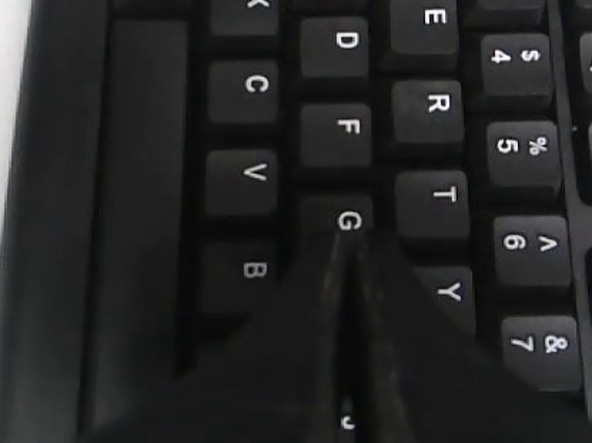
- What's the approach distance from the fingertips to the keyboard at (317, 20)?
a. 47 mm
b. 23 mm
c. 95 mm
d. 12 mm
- a
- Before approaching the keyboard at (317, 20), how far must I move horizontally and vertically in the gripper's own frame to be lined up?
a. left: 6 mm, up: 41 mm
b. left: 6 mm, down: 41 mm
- a
